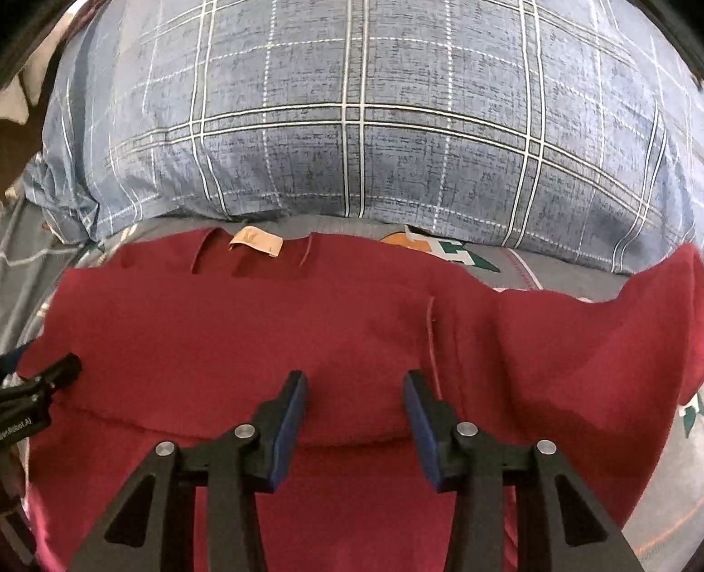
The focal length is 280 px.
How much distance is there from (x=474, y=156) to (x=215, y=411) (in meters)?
0.249

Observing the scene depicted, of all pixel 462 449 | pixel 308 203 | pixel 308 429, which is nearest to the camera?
pixel 462 449

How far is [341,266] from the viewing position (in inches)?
7.14

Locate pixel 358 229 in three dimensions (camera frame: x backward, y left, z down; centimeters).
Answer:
(-23.9, -0.5, -4.9)

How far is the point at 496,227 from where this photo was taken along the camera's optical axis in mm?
224

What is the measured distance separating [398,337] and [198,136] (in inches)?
10.11

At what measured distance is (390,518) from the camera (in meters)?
0.083

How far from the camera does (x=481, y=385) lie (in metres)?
0.116

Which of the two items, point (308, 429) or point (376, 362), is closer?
point (308, 429)

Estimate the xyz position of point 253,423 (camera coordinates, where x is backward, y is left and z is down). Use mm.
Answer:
(-79, 32, 44)

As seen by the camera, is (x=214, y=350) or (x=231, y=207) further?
(x=231, y=207)

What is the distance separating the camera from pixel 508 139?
0.181 metres

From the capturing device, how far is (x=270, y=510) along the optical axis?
84 millimetres

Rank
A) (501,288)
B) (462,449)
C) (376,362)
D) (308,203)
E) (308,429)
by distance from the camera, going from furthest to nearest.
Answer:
(308,203) → (501,288) → (376,362) → (308,429) → (462,449)

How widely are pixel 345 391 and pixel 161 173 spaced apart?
29.2 cm

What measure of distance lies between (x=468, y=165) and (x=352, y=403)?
0.655 feet

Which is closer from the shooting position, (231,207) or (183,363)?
(183,363)

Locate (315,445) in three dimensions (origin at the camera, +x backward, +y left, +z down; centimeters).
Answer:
(-10.4, 1.6, 6.7)

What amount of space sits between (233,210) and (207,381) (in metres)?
0.202

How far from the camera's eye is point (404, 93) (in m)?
0.182

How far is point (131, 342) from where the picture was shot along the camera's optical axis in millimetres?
131

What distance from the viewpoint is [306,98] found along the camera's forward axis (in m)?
0.193
